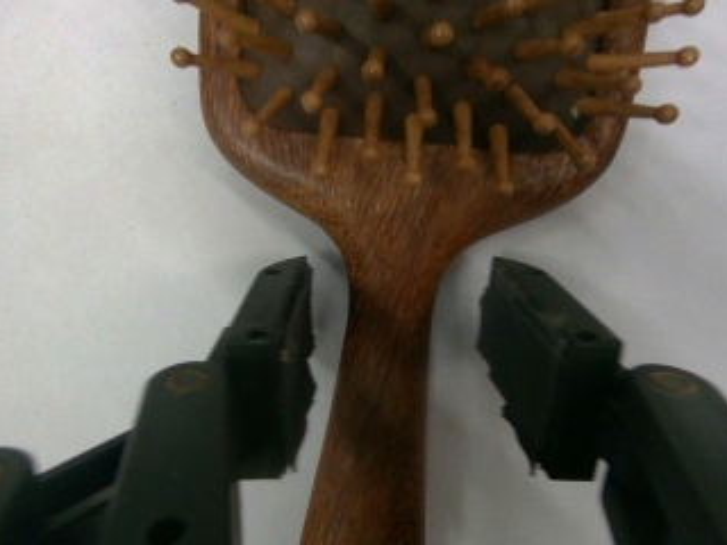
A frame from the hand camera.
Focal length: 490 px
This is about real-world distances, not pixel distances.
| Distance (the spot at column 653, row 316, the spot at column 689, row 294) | 0.9cm |
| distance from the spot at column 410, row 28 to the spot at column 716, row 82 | 7.5cm |
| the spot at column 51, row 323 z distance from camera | 10.9cm |
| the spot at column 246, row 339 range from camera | 6.7cm |
